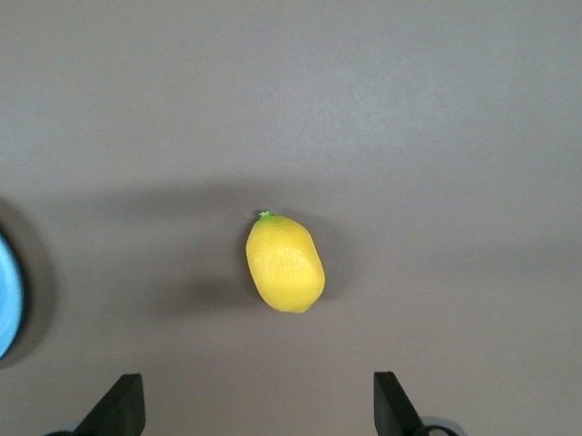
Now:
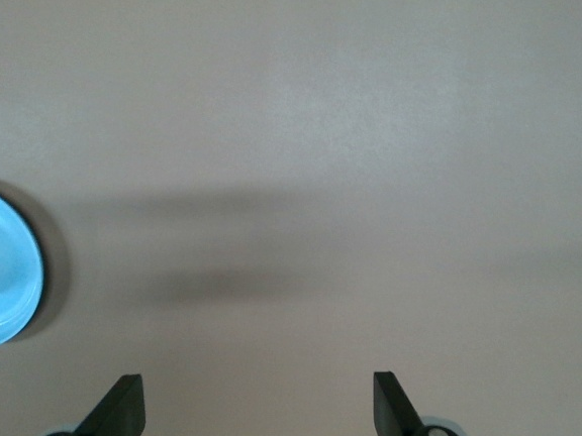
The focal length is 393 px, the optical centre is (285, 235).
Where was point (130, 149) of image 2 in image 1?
[116, 136]
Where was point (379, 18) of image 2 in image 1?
out of view
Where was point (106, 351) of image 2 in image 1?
[104, 374]
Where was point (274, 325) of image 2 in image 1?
[298, 335]
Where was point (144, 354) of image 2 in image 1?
[149, 376]
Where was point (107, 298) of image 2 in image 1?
[101, 313]
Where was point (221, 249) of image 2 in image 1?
[232, 250]
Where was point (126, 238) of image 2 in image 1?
[118, 243]
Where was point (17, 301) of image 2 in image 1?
out of view
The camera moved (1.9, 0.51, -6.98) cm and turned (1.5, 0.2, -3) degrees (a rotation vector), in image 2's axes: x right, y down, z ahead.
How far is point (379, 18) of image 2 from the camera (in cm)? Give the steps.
In image 1: out of view, so can't triangulate
Depth by eye ≈ 39.2 cm
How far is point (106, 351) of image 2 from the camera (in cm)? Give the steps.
In image 1: (104, 374)
Lens distortion: small
Without the rotation = (104, 374) rotated by (-1.5, -0.2, 3) degrees = (93, 376)
Shift in y = 376 − 351 = 25 px
Pixels from centre = 376 − 235 = 141 px
Depth = (focal length × move down − pixels from centre × move ahead) ÷ shift = (393 × 0.51 − 141 × (-6.98)) ÷ 25 = (200.43 − (-984.18)) ÷ 25 = 1184.61 ÷ 25 = 47.4 cm
